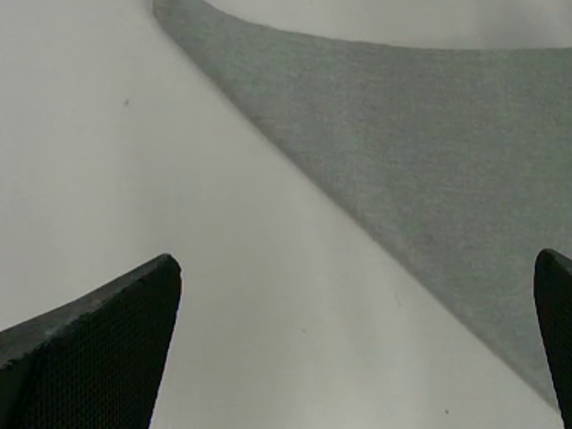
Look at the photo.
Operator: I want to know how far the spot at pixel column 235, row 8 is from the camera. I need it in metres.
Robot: Approximately 0.549 metres.
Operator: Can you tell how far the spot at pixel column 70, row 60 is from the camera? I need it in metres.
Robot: It's roughly 0.499 metres from the lens.
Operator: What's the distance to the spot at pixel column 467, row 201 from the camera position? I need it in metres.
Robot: Somewhere near 0.549 metres.
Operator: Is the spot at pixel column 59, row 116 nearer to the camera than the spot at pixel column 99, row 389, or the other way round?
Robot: Going with the spot at pixel column 99, row 389.
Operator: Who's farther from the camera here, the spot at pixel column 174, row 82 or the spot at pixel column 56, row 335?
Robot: The spot at pixel column 174, row 82 is the more distant one.
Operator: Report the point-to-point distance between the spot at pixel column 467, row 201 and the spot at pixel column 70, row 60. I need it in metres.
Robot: Estimated: 0.362 metres.
